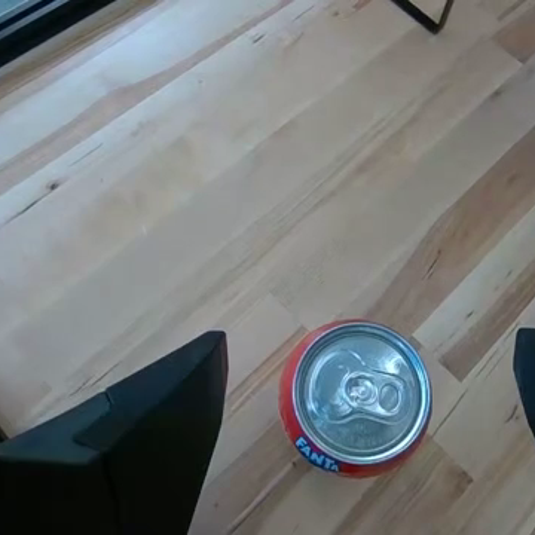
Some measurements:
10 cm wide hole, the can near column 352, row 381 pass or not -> yes
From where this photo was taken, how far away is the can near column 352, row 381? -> 7.5 in
